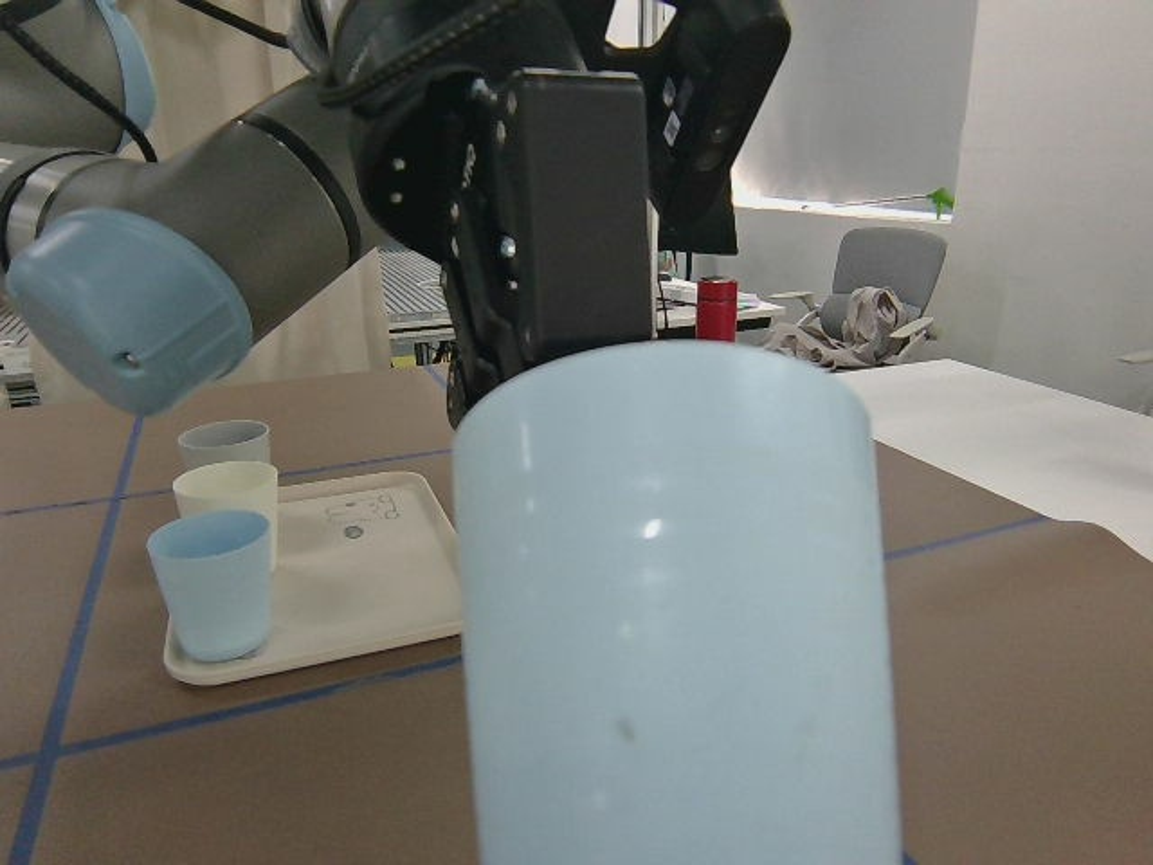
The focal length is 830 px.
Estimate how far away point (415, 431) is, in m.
1.018
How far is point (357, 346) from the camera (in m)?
1.841
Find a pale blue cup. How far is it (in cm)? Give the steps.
Location: (209, 557)
Edges: (203, 515), (236, 657)
Apparent size = √((236 - 203)² + (657 - 515)²) = 146 px
Actual size ≈ 10.1 cm
Depth = focal length × actual size / apparent size = 830 × 10.1 / 146 = 57.4 cm
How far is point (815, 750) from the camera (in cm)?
13.9
